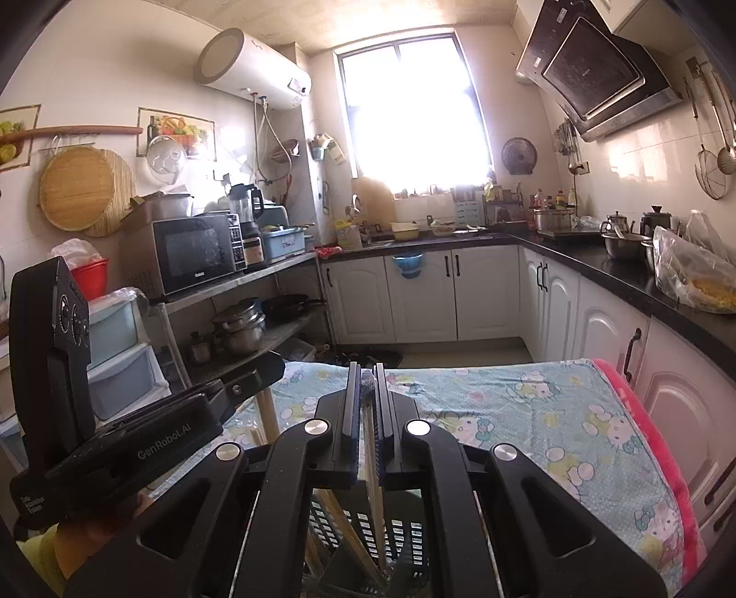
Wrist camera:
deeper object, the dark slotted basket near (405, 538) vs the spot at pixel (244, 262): The spot at pixel (244, 262).
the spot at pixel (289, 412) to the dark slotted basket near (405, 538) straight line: 391 mm.
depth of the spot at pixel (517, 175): 1738 mm.
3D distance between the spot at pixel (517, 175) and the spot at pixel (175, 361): 2320 mm.
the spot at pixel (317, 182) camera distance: 2031 mm.
